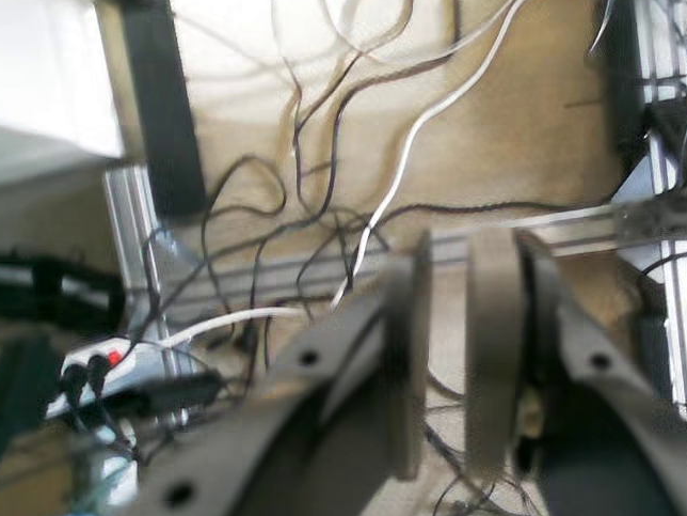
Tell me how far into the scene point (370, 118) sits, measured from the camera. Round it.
Somewhere near 0.83 m.
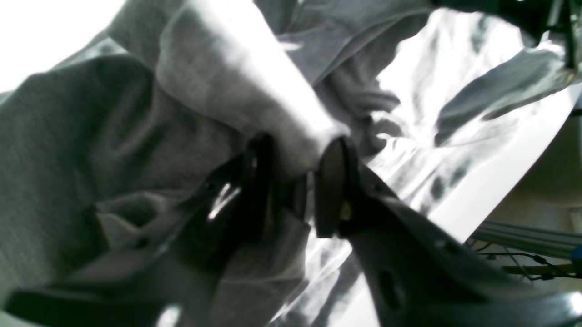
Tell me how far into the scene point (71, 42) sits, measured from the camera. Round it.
Somewhere near 0.14 m.
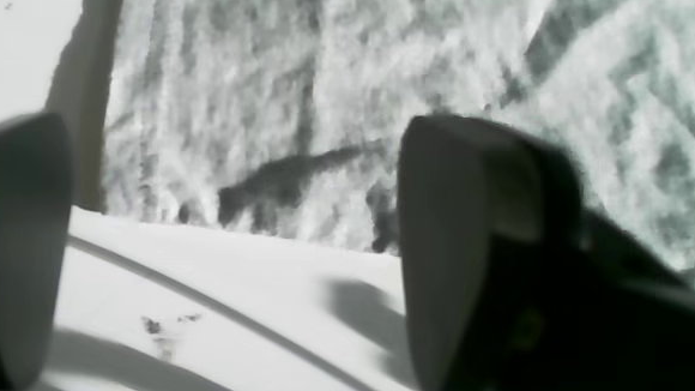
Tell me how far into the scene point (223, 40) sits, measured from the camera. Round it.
Somewhere near 0.23 m.
